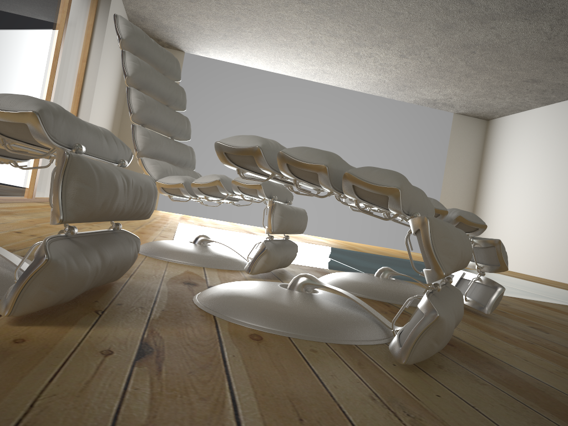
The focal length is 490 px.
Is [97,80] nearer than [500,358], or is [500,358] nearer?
[500,358]

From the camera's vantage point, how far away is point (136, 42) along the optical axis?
2.12 metres

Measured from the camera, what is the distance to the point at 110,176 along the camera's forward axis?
3.05 feet

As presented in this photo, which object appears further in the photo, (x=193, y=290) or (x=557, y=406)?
(x=193, y=290)

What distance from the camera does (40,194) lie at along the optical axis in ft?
14.8

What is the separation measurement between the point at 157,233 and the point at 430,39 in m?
3.91

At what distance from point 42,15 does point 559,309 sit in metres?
4.03

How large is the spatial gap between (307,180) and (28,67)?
329 centimetres

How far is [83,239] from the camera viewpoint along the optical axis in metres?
1.01

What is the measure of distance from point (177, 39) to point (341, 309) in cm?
649

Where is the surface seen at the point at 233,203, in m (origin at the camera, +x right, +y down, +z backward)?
(-0.24, 0.03, -2.34)

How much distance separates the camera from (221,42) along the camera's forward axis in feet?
22.3

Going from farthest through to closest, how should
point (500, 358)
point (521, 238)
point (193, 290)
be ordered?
point (521, 238)
point (193, 290)
point (500, 358)

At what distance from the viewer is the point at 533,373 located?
3.61 feet

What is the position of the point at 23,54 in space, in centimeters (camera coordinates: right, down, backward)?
(-185, -103, -350)

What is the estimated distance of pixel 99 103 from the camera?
5611 millimetres

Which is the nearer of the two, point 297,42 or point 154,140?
point 154,140

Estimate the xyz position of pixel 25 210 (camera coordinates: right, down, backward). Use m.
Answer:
(-1.69, 0.08, -3.22)

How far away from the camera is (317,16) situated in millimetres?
5363

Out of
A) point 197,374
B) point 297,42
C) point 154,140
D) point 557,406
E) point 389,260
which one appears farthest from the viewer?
point 297,42

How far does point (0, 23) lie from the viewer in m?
3.04

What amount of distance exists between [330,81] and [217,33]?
2.10 m

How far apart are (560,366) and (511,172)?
708 centimetres
